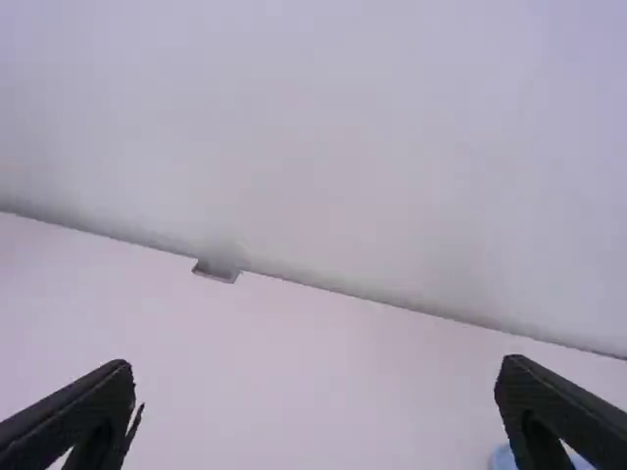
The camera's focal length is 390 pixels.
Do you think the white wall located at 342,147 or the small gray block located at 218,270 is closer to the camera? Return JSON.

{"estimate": "white wall"}

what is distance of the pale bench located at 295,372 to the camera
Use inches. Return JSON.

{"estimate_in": 17.2}

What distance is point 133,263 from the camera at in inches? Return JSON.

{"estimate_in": 21.5}

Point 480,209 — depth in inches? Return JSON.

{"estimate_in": 17.5}

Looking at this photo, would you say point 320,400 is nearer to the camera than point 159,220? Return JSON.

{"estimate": true}

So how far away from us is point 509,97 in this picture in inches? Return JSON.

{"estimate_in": 14.5}

